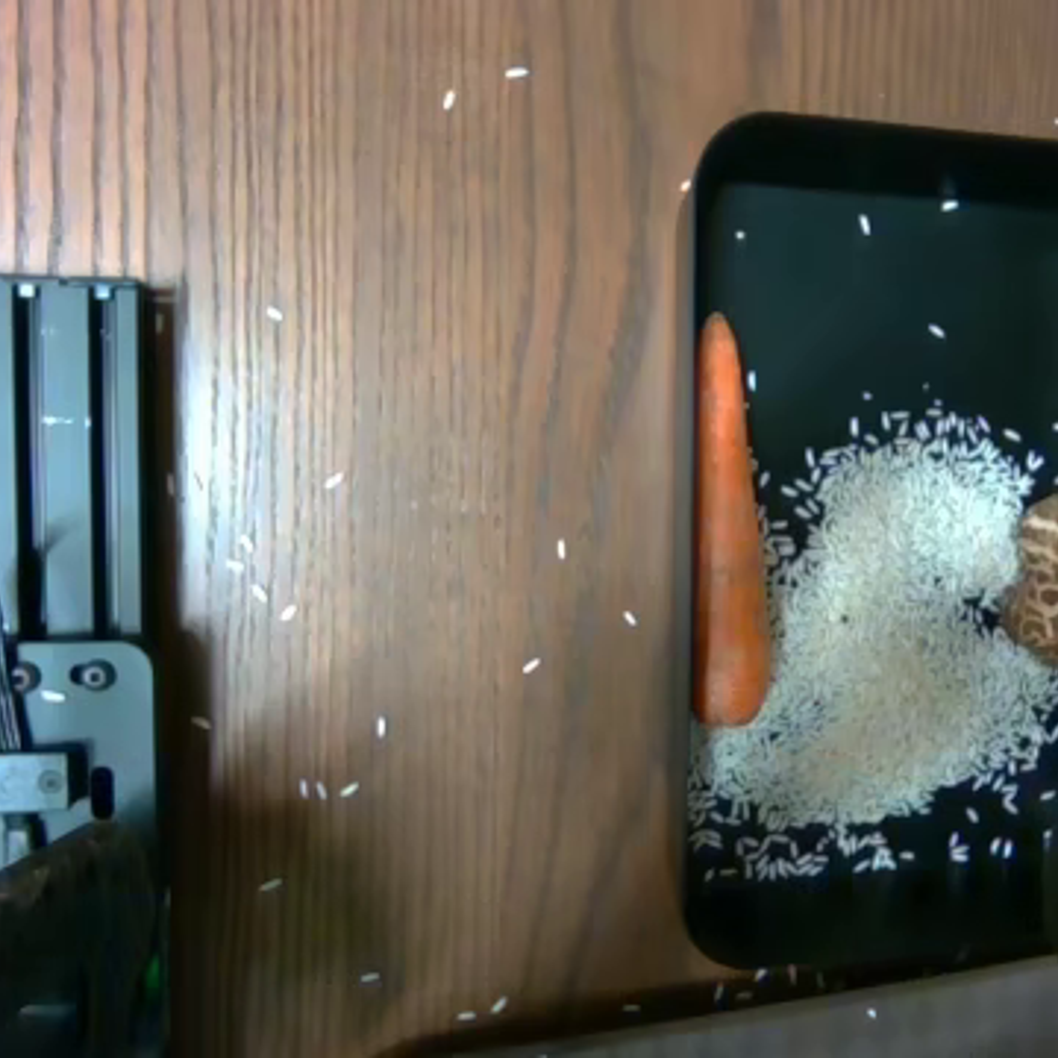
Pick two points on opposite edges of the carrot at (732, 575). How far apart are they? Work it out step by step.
Physical size ≈ 12.5 cm
Endpoints: (731, 724), (735, 342)
Apparent size = sqrt((735 - 731)^2 + (724 - 342)^2) = 382 px
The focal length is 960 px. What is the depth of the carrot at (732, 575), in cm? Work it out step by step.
Depth = focal length * physical size / apparent size = 960 * 12.5 / 382 = 31.4 cm
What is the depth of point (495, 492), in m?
0.318
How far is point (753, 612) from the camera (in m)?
0.312
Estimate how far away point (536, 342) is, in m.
0.316
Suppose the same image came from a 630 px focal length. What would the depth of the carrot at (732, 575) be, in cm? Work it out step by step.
Depth = focal length * physical size / apparent size = 630 * 12.5 / 382 = 20.6 cm
